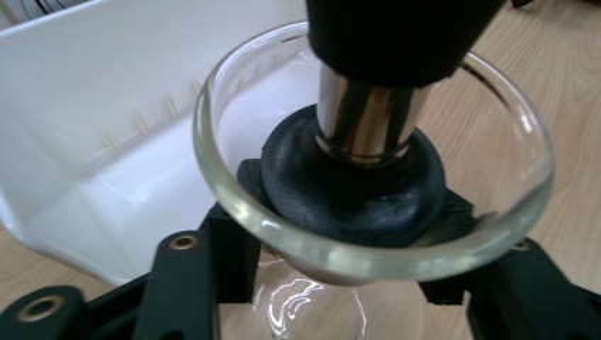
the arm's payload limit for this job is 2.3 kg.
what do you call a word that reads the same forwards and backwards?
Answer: it's called a palindrome.
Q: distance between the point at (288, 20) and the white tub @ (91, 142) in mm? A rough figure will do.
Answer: 190 millimeters
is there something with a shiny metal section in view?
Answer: yes, there's a shiny metal section just below the black part at the top.
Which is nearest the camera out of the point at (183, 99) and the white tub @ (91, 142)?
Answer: The white tub @ (91, 142)
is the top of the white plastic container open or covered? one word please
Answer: open
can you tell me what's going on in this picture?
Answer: a clear, round-rimmed glass piece sits between the black gripper's jaws, with a black and shiny metal part reaching down into it. behind it on the left is a white plastic container, and everything is over a light wood-look surface.
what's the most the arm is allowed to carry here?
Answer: the arm can carry up to 2.3 kg.
